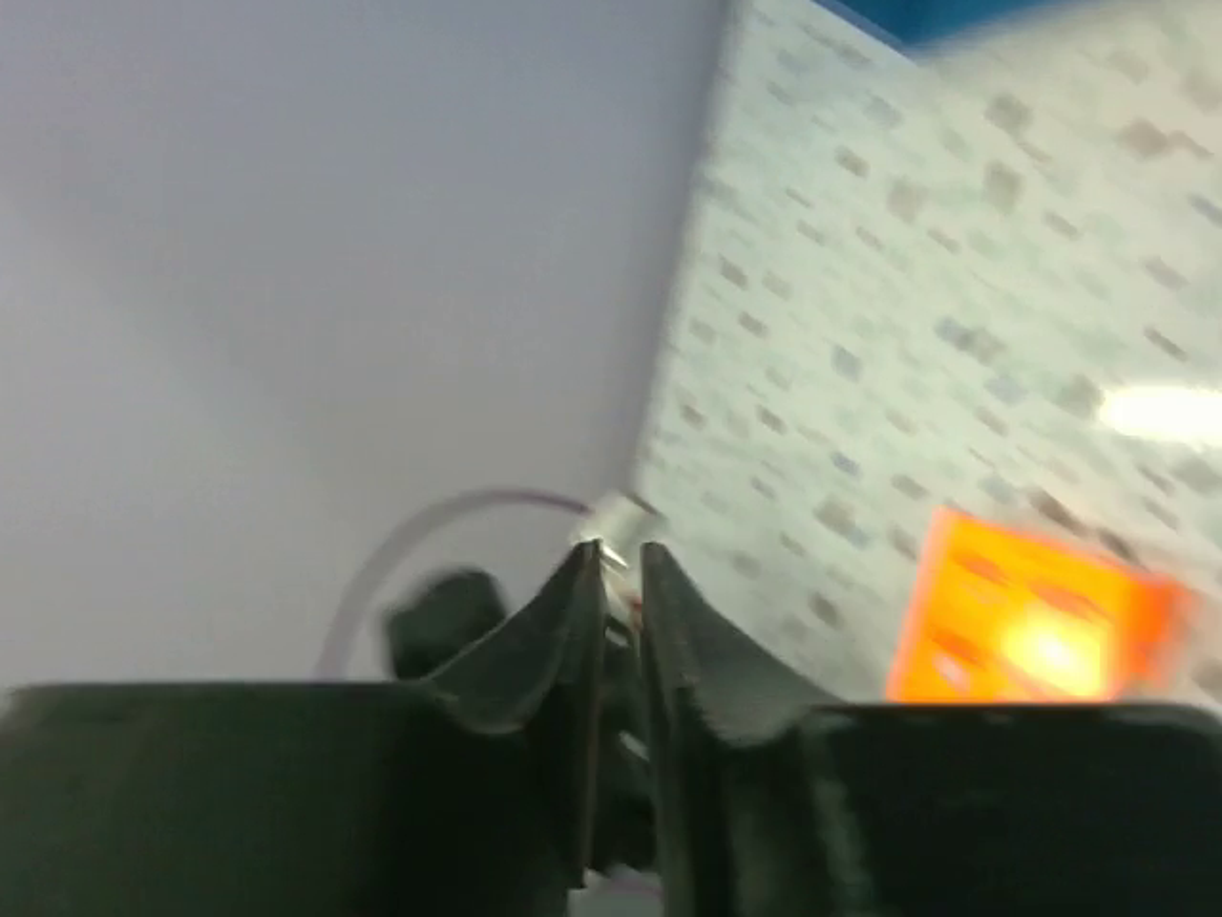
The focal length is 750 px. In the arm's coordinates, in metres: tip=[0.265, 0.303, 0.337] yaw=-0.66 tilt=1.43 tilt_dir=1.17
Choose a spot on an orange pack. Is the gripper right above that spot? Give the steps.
Orange pack: pixel (1020, 616)
Where the gripper would land: right of the picture
Gap right in the picture ≈ -0.089 m
Gap up in the picture ≈ 0.031 m
Picture right, in the arm's axes = (cos(yaw), sin(yaw)) = (cos(-0.66), sin(-0.66)) = (0.790, -0.613)
Picture up, in the arm's axes = (-sin(yaw), cos(yaw)) = (0.613, 0.790)
Move = gap right · picture right + gap up · picture up = -0.089 · (0.790, -0.613) + 0.031 · (0.613, 0.790) = (-0.051, 0.079) m
New position = tip + move = (0.265, 0.303) + (-0.051, 0.079) = (0.214, 0.382) m
Distance to move = √((-0.051)² + 0.079²) = 0.094 m
Lined up (within 0.02 m)? 0.094 ≥ 0.02, so no
